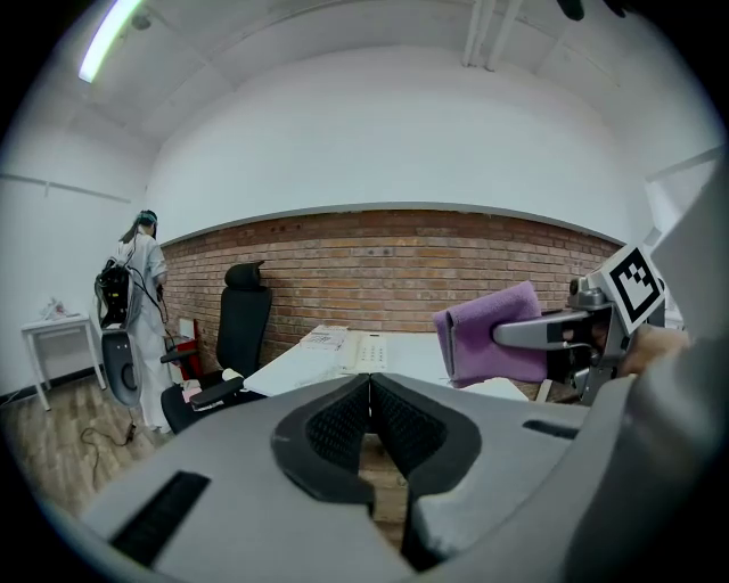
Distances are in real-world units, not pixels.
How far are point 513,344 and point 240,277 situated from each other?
3.763 ft

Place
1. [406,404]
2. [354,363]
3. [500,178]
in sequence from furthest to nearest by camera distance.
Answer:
[500,178], [354,363], [406,404]

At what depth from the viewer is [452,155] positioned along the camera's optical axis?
712 mm

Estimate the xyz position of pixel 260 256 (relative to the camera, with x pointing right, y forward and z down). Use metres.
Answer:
(-0.718, 1.050, -0.227)

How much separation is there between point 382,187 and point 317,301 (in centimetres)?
72.5

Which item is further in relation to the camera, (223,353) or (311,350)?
(223,353)

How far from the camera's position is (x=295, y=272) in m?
1.017

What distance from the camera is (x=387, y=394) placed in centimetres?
8.7

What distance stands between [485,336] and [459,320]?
3.9cm

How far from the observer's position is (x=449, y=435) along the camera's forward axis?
0.043 metres

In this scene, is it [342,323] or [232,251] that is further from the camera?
[232,251]

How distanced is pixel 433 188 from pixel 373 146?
40.1 cm

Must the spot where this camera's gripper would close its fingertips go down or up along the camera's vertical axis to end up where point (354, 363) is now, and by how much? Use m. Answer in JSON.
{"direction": "down", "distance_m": 0.183}

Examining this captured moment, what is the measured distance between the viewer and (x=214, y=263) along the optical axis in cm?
111.9

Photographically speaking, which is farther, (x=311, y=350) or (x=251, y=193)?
(x=251, y=193)

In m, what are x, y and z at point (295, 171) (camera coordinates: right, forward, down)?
(-0.406, 0.835, -0.685)

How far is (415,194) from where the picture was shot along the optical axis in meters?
0.763

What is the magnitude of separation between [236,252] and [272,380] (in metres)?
1.081

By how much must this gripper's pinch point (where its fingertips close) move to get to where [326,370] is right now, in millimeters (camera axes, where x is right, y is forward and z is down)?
(-140, 423, 215)

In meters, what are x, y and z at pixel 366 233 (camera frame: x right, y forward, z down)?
(0.000, 0.947, -0.319)

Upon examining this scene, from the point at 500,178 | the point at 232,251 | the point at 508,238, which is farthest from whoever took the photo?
the point at 232,251

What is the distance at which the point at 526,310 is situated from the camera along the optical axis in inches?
5.81

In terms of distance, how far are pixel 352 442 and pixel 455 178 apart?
1028 mm

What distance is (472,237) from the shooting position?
868 mm

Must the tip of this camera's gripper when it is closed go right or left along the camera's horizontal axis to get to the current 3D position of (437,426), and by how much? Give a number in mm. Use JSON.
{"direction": "right", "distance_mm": 19}

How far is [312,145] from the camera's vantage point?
0.811m

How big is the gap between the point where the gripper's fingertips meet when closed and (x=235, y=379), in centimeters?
80.7
